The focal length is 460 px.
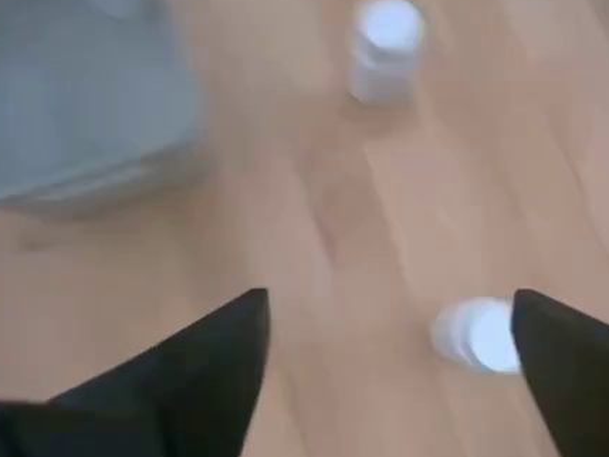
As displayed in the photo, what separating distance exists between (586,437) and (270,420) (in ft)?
0.809

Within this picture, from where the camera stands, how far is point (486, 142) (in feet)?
1.043

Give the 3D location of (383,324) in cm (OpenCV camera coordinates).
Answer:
(5.3, 6.3, 30.0)

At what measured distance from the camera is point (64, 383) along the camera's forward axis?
0.294 meters

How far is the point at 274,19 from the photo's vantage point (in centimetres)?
33.1

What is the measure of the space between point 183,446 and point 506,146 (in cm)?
31.2

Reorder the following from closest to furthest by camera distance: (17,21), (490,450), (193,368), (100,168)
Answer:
(193,368)
(100,168)
(490,450)
(17,21)

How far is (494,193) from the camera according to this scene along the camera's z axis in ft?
1.025

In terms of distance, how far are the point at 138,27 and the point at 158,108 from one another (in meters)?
0.061

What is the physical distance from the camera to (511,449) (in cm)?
28.7

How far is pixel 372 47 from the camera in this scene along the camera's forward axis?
26.2 centimetres

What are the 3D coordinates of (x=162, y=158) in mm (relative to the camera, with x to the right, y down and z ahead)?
(-83, -42, 281)

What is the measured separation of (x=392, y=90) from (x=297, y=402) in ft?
0.706

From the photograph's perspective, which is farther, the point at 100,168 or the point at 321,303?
the point at 321,303

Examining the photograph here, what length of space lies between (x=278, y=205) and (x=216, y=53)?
0.381 ft

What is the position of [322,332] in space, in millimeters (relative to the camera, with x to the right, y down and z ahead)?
(13, 68, 299)

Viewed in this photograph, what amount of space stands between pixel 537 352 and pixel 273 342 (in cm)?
22.7

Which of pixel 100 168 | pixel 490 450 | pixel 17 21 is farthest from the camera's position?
pixel 17 21

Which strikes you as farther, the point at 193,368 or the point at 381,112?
the point at 381,112

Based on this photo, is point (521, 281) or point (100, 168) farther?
point (521, 281)

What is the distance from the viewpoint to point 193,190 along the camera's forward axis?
313 mm

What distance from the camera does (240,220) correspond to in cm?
31.0

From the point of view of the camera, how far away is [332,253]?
30.7cm
